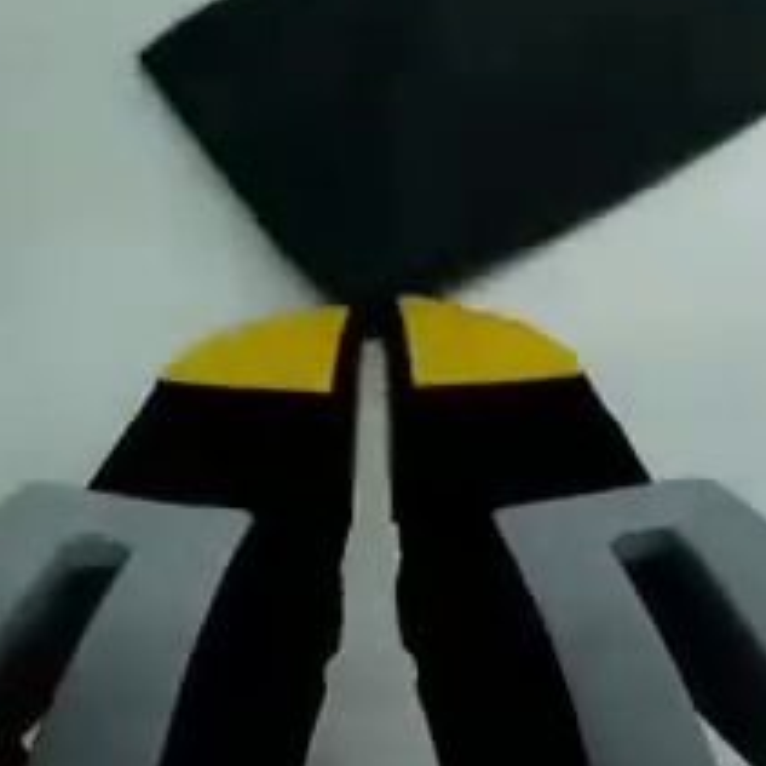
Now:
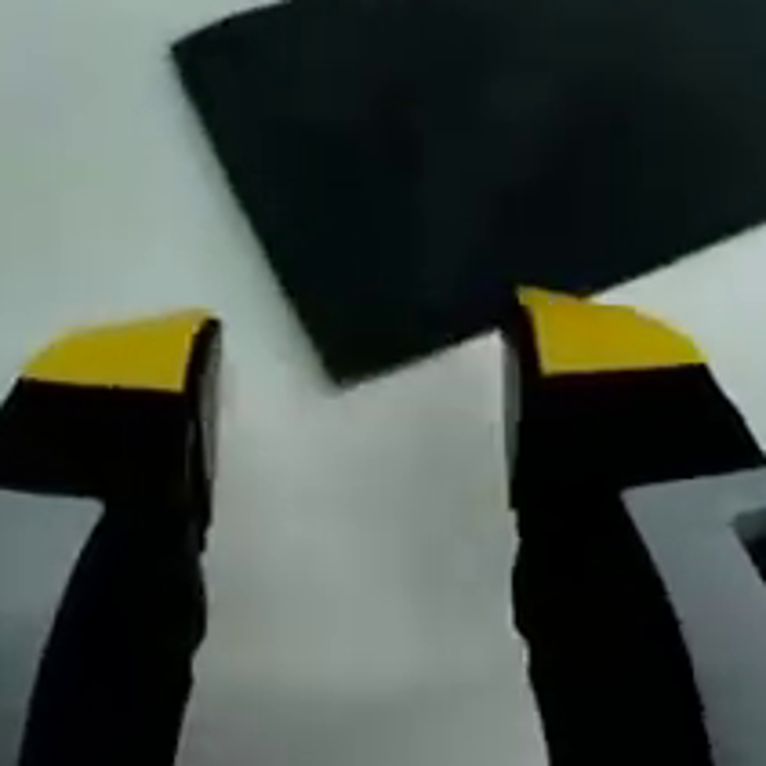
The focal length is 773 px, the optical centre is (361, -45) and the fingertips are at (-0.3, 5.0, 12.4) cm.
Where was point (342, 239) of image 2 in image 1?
[328, 206]
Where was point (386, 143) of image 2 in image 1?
[364, 108]
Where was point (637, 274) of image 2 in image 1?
[625, 196]
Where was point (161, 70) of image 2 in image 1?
[133, 78]
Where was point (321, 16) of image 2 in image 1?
out of view
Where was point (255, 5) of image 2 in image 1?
out of view
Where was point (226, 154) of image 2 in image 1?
[211, 148]
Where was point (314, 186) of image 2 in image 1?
[294, 159]
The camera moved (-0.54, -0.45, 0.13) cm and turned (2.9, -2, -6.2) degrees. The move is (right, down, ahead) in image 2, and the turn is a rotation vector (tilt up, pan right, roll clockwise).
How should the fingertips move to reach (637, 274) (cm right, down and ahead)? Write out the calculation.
Match in image 1: (625, 196)
Lens distortion: too large to triangulate
Estimated depth ≈ 14.6 cm
Right of the camera ≈ 5.8 cm
Down from the camera ≈ 6.7 cm
Offset = (right, down, depth) − fingertips = (5.8, 6.7, 14.6) − (-0.3, 5.0, 12.4) = (6.1, 1.7, 2.2) cm
Between the fingers? no
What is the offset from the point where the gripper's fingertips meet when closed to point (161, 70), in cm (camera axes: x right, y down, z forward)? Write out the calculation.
Match in image 1: (133, 78)
Lens distortion: too large to triangulate
Estimated depth ≈ 17.7 cm
Right of the camera = (x − centre x) × depth ÷ focal length = (161 − 361) × 17.7 ÷ 773 = -4.6 cm
Down from the camera = (y − centre y) × depth ÷ focal length = (70 − (-45)) × 17.7 ÷ 773 = 2.6 cm
Offset = (right, down, depth) − fingertips = (-4.6, 2.6, 17.7) − (-0.3, 5.0, 12.4) = (-4.3, -2.4, 5.3) cm
Between the fingers? no
